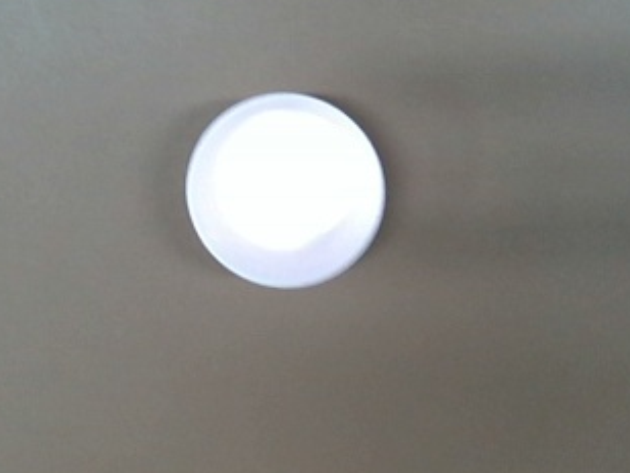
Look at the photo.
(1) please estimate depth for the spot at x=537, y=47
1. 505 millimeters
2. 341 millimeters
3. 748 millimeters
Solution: 1
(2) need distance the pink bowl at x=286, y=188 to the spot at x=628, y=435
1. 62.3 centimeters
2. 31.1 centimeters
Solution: 2
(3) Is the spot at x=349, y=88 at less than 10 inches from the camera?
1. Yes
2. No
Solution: 2
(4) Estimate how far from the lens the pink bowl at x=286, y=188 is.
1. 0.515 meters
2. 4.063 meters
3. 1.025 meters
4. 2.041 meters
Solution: 1
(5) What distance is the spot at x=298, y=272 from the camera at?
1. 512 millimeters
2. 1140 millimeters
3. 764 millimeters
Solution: 1
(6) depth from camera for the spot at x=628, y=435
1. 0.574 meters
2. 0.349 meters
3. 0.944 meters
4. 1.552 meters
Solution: 1
